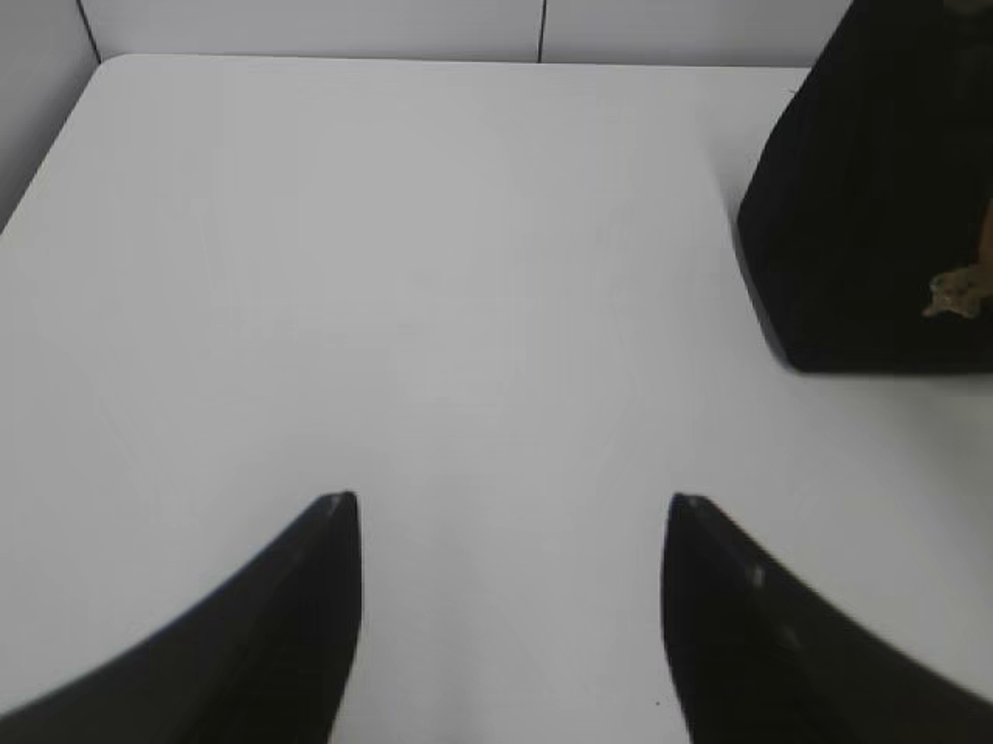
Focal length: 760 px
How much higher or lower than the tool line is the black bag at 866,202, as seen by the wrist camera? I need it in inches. up 0.5 inches
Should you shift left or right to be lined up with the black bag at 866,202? right
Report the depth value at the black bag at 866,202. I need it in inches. 14.1 inches
